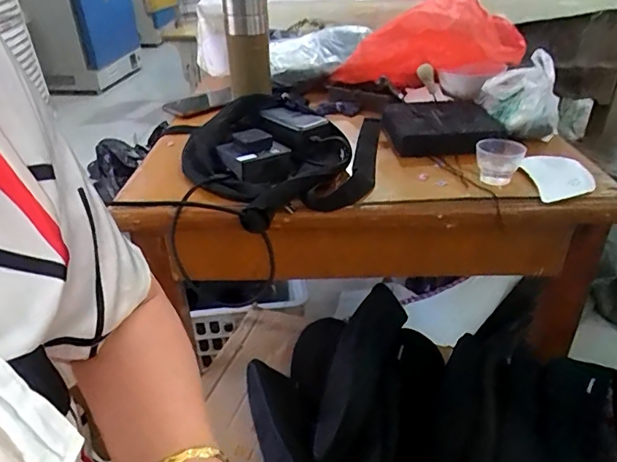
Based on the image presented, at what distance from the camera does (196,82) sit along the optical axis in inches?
102.10

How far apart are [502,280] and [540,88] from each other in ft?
1.524

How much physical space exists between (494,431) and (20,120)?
55.1 cm

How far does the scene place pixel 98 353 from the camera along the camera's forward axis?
1.092ft

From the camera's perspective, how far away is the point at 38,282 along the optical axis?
0.684 feet

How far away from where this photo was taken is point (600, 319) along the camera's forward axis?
116.4 cm

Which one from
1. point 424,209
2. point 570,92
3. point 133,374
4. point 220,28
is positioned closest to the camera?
point 133,374

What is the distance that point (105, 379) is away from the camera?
325 millimetres

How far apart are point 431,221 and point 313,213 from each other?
13.9cm

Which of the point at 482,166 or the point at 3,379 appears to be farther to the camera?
the point at 482,166

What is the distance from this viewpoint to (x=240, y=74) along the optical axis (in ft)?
2.622

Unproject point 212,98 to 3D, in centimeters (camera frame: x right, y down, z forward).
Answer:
(-23.0, -31.7, 115.4)

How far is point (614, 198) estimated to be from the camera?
56.1 centimetres

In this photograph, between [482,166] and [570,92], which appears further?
[570,92]

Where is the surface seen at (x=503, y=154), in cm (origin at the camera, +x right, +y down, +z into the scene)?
(23.7, -9.3, 58.4)

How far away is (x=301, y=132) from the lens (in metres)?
0.663

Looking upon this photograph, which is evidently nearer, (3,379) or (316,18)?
(3,379)

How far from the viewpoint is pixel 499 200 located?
1.850 feet

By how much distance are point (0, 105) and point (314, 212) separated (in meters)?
0.385

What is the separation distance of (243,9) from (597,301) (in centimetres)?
104.4

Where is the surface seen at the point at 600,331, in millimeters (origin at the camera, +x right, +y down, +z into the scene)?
(694, 240, 1145)

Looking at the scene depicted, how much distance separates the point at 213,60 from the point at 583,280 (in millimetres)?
900

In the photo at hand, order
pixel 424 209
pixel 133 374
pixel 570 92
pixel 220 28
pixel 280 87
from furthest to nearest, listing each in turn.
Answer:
pixel 570 92, pixel 220 28, pixel 280 87, pixel 424 209, pixel 133 374
